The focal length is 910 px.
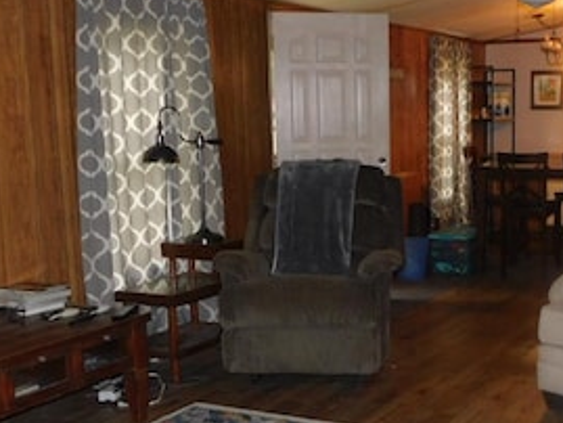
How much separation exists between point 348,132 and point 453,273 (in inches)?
60.1

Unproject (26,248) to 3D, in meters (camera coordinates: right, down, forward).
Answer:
(-1.23, 0.19, 4.67)

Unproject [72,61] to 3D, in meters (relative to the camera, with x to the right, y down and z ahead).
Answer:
(-1.06, -0.76, 4.94)

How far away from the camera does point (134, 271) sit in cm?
532

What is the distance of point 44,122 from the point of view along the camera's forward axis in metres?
4.79

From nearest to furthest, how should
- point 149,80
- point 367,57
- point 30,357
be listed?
point 30,357
point 149,80
point 367,57

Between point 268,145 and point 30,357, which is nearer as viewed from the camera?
point 30,357

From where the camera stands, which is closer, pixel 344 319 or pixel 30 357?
pixel 30 357

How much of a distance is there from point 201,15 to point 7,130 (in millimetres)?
1601

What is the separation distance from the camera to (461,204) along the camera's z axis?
917cm

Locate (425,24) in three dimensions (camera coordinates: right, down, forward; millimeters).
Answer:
(1308, -1685, 8184)

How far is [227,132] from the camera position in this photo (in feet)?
19.9

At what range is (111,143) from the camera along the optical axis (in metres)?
5.16

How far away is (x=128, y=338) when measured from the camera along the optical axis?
13.0 ft

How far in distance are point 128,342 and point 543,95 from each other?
7.01 meters

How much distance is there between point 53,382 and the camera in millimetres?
3644

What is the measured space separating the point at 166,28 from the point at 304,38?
124 centimetres

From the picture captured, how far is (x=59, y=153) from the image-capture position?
4.87m

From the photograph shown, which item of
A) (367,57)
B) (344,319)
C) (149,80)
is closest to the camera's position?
(344,319)

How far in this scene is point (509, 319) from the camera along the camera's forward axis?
5.62m

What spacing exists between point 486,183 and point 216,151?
2.62m

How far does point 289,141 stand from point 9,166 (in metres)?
2.29

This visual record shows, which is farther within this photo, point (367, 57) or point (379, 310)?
point (367, 57)
